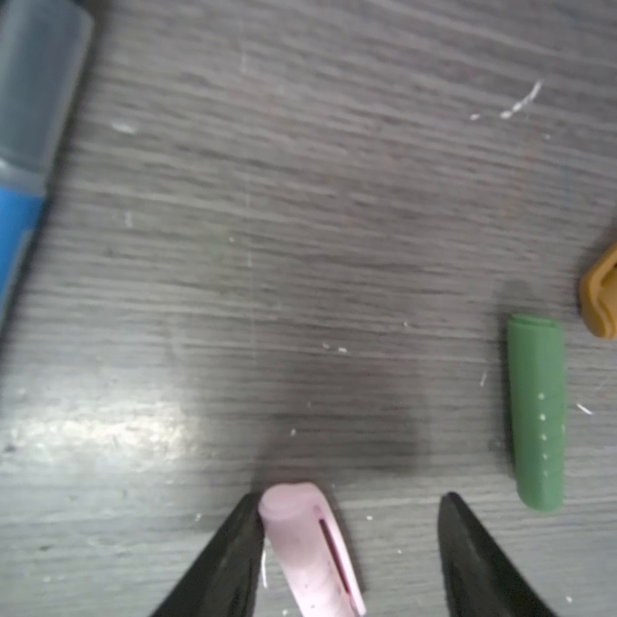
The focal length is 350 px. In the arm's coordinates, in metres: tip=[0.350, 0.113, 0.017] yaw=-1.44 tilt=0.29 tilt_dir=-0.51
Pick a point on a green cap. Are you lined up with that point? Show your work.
Green cap: pixel (538, 367)
Spot straight below the gripper: (355, 491)
Error right in the image: about 0.047 m
Error up in the image: about 0.037 m
Image right, in the arm's axes = (cos(yaw), sin(yaw)) = (cos(-1.44), sin(-1.44)) = (0.130, -0.991)
Image up, in the arm's axes = (-sin(yaw), cos(yaw)) = (0.991, 0.130)
Move = error right * image right + error up * image up = 0.047 * (0.130, -0.991) + 0.037 * (0.991, 0.130) = (0.043, -0.042) m
Target = tip + move = (0.350, 0.113) + (0.043, -0.042) = (0.393, 0.071) m
Length of the move = sqrt(0.043^2 + (-0.042)^2) = 0.060 m
Lined up (within 0.02 m)? 0.060 >= 0.02, so no
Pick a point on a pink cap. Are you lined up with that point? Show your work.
Pink cap: pixel (294, 510)
Spot straight below the gripper: (355, 491)
Error right in the image: about -0.018 m
Error up in the image: about 0.004 m
Image right, in the arm's axes = (cos(yaw), sin(yaw)) = (cos(-1.44), sin(-1.44)) = (0.130, -0.991)
Image up, in the arm's axes = (-sin(yaw), cos(yaw)) = (0.991, 0.130)
Move = error right * image right + error up * image up = -0.018 * (0.130, -0.991) + 0.004 * (0.991, 0.130) = (0.002, 0.018) m
Target = tip + move = (0.350, 0.113) + (0.002, 0.018) = (0.352, 0.131) m
Length of the move = sqrt(0.002^2 + 0.018^2) = 0.018 m
Lined up (within 0.02 m)? 0.018 < 0.02, so yes
